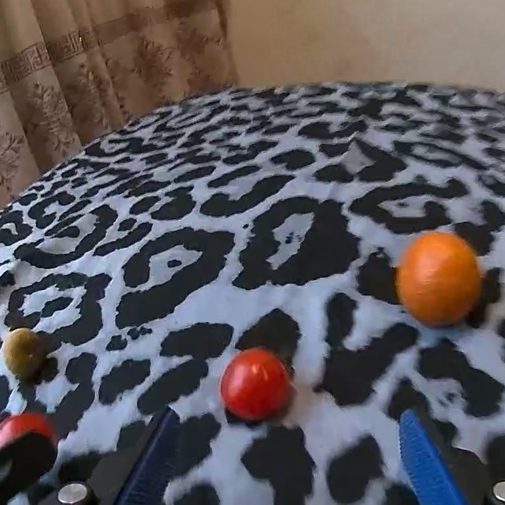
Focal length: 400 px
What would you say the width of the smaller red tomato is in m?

A grasp on the smaller red tomato requires a jaw opening of about 0.028 meters.

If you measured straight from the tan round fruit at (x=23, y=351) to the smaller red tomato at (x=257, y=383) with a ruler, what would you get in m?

In the real scene, the tan round fruit and the smaller red tomato are separated by 0.139 meters, point to point.

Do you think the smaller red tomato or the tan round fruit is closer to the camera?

Between the smaller red tomato and the tan round fruit, the one that comes first in depth is the smaller red tomato.

